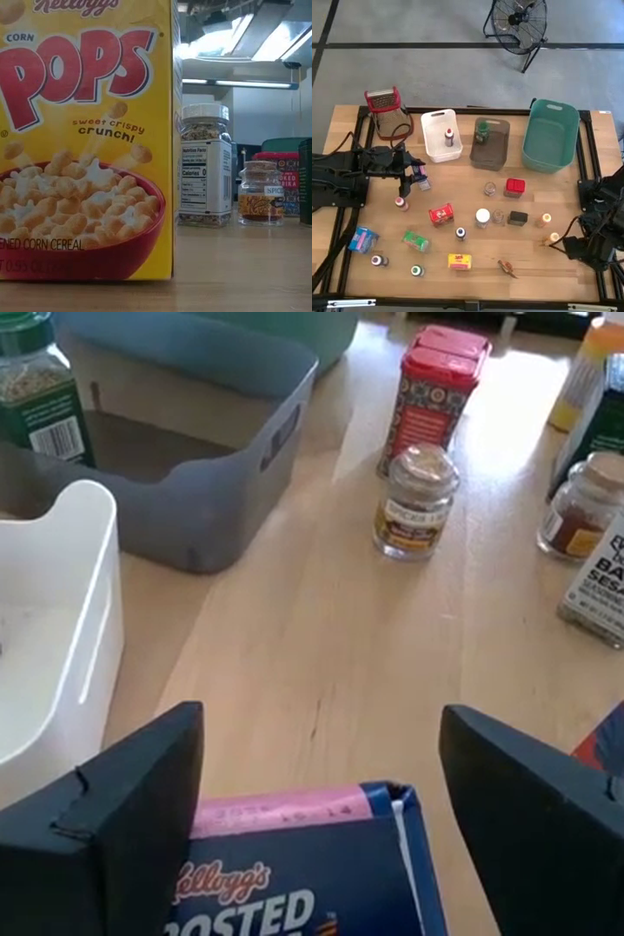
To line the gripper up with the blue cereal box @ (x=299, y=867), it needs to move 0.5 cm to the left.
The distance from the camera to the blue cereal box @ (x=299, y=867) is 9.9 cm.
